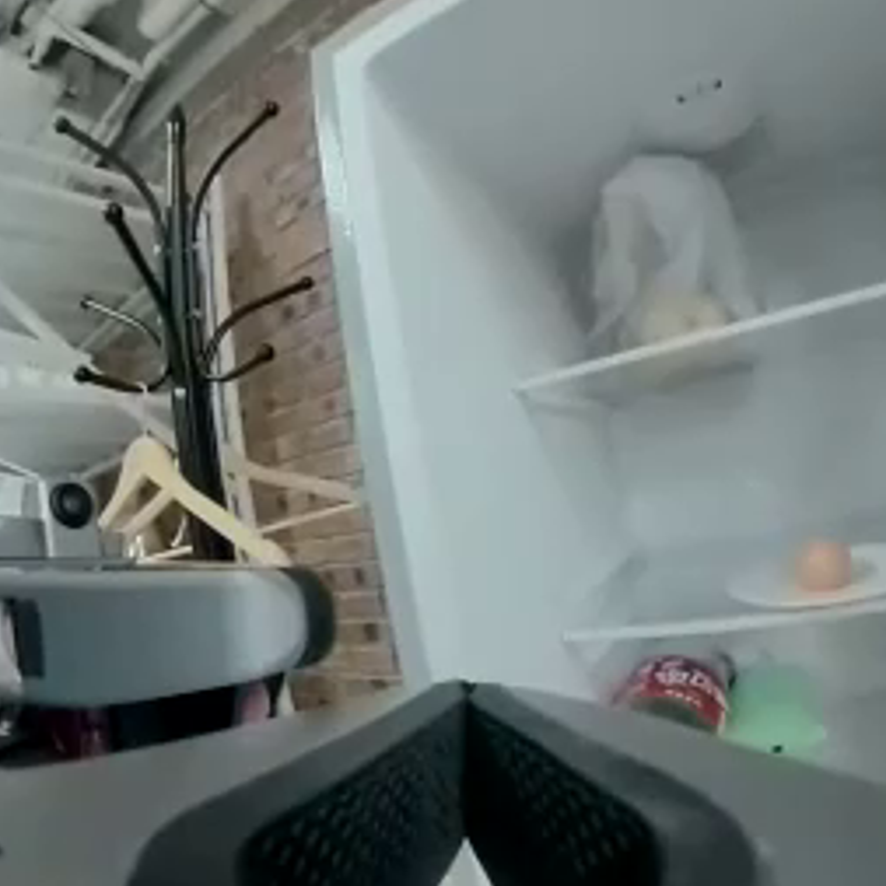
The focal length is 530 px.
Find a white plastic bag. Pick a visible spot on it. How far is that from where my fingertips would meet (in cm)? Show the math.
Where the fingertips would meet: at (452, 685), depth ≈ 10.7 cm
White plastic bag: at (670, 250), depth ≈ 44.9 cm
Ahead = object depth − fingertip depth = 44.9 − 10.7 = 34.2 cm
Right of the fingertips ≈ 17.5 cm
Down from the fingertips ≈ -22.2 cm
Total distance = √(ahead² + right² + down²) = √(34.2² + 17.5² + (-22.2)²) = 44.4 cm
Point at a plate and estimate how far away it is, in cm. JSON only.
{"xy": [880, 565], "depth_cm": 33.3}
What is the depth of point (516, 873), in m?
0.083
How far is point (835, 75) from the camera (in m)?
0.344
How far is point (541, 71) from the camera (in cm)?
33.8
